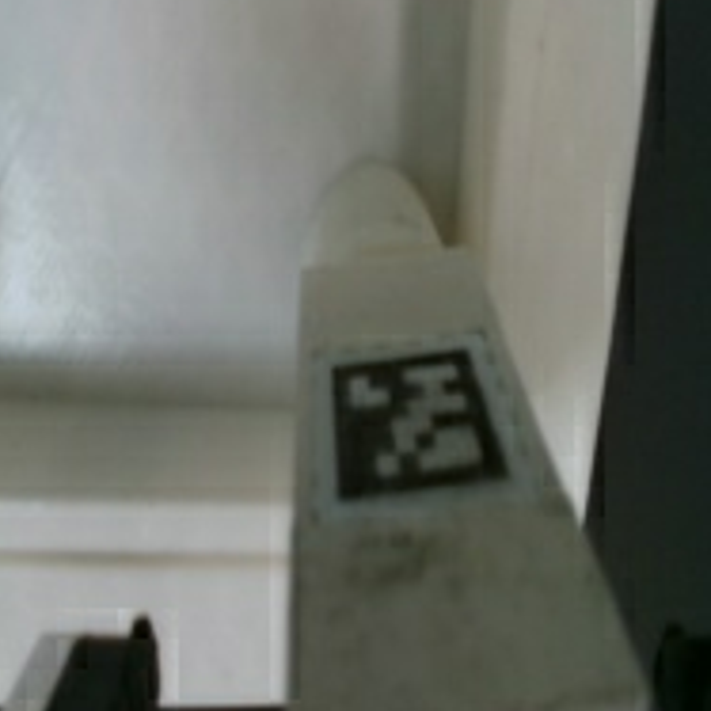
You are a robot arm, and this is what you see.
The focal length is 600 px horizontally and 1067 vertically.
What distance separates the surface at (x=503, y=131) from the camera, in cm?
10.8 cm
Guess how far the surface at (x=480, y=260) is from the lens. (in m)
0.117 m
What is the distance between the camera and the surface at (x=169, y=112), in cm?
12.8 cm
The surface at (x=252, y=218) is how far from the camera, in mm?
134 mm
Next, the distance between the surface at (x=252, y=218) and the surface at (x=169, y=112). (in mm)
21 mm
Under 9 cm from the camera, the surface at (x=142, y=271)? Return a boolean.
False
